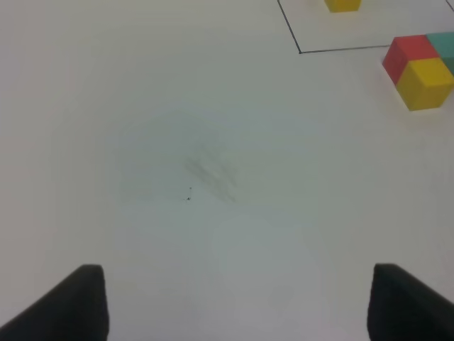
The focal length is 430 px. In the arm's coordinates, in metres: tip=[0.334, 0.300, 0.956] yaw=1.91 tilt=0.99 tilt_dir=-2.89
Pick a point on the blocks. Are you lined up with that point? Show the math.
Blocks: at (419, 67)
Going straight down, the gripper lands: below the image
Error right in the image ≈ 0.226 m
Error up in the image ≈ 0.304 m
Image right, in the arm's axes = (cos(yaw), sin(yaw)) = (cos(1.91), sin(1.91)) = (-0.333, 0.943)
Image up, in the arm's axes = (-sin(yaw), cos(yaw)) = (-0.943, -0.333)
Move = error right × image right + error up × image up = 0.226 × (-0.333, 0.943) + 0.304 × (-0.943, -0.333) = (-0.362, 0.112) m
Goal = tip + move = (0.334, 0.300) + (-0.362, 0.112) = (-0.028, 0.412) m
Length of the move = √((-0.362)² + 0.112²) = 0.379 m
Lined up (within 0.02 m)? 0.379 ≥ 0.02, so no
